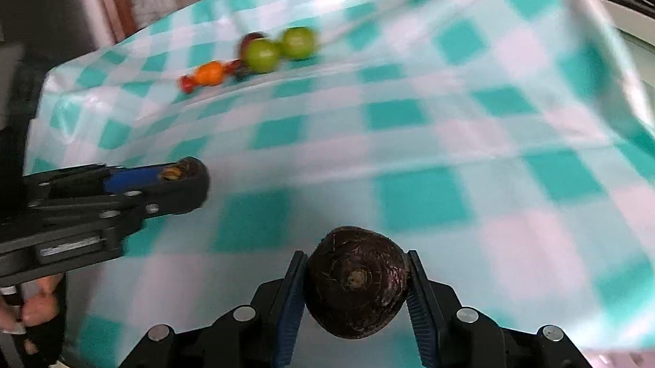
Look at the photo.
Operator: width of the dark red stemmed fruit @ column 356, row 272 (meters)?
Robot: 0.037 m
Operator: Find the distance between the dark red stemmed fruit @ column 356, row 272 and the camera. Use meters.
Robot: 0.099 m
Operator: I want to know how far the teal-and-white checked cloth is from the camera. Use meters.
Robot: 0.247 m
